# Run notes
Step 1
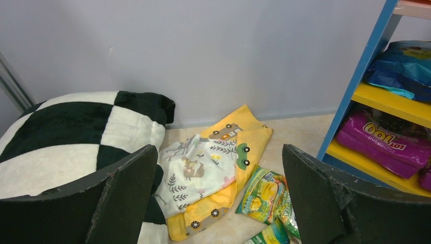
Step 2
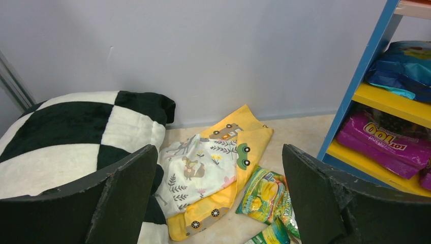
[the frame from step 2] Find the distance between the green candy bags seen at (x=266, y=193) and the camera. approximately 49.0 cm
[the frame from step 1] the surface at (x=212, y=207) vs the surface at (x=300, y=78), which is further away the surface at (x=300, y=78)
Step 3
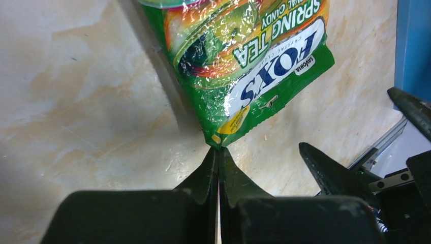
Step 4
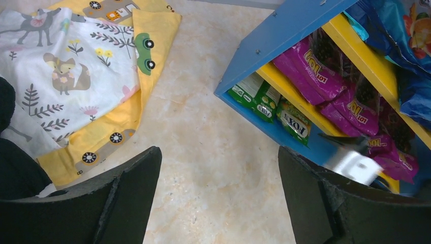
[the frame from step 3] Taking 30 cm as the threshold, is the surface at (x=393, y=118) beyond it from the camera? yes
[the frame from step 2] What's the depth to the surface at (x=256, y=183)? approximately 51.1 cm
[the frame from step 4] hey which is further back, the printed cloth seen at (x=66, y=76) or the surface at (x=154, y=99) the surface at (x=154, y=99)
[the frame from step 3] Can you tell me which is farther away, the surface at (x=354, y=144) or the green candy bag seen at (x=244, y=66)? the surface at (x=354, y=144)
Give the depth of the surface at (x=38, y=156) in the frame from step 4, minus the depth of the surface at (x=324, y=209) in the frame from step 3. 26.0 cm
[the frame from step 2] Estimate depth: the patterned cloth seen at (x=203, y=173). approximately 53.1 cm
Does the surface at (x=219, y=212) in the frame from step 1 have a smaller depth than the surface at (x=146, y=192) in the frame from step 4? no
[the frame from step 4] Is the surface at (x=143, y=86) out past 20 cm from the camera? yes
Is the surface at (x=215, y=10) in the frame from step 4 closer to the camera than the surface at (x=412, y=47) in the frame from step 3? no
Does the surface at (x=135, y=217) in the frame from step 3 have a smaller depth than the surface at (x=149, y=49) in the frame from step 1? yes
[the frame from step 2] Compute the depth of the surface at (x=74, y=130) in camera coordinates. approximately 39.0 cm
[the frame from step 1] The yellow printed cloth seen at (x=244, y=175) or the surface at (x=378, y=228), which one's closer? the surface at (x=378, y=228)
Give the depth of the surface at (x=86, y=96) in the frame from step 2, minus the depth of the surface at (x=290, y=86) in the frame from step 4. 8.4 cm
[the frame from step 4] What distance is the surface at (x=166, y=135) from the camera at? approximately 41.6 cm
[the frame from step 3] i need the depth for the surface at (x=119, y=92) approximately 10.9 cm
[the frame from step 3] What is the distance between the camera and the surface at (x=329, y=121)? approximately 28.6 cm
